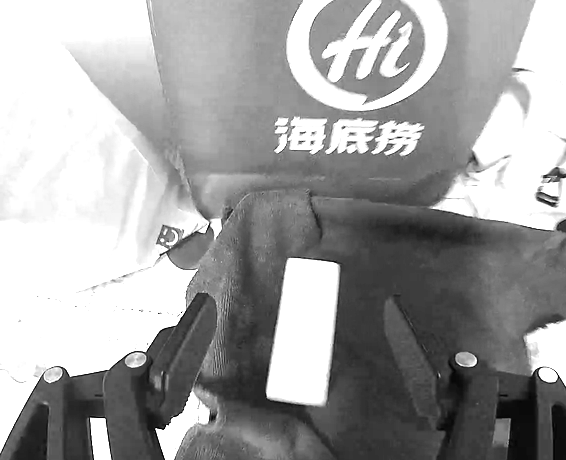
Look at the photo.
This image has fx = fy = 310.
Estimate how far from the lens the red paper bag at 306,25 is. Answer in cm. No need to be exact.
12 centimeters

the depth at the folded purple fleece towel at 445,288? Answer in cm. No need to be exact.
22 centimeters

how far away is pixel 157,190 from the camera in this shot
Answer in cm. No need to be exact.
22 centimeters

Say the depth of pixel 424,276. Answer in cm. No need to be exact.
23 centimeters

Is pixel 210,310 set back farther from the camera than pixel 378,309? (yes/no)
no

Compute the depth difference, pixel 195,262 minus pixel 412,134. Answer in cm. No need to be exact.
5 centimeters

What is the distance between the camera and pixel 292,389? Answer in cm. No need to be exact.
14 centimeters

